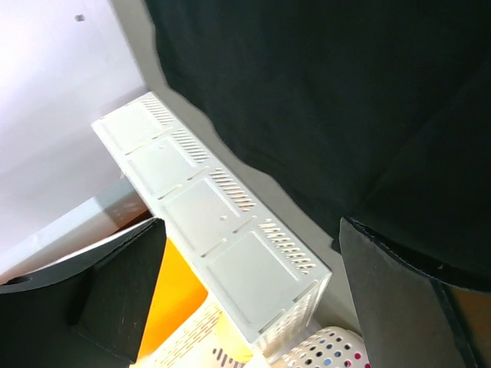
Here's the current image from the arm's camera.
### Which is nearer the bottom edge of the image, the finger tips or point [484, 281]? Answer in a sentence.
Point [484, 281] is nearer the bottom of the image than the finger tips.

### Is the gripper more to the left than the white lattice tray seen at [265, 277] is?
yes

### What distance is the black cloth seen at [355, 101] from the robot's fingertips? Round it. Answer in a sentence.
The gap between the jaw tips and the black cloth seen at [355, 101] is about 3 in.

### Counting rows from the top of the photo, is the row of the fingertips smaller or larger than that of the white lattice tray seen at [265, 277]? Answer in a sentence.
The row number is smaller for the fingertips.

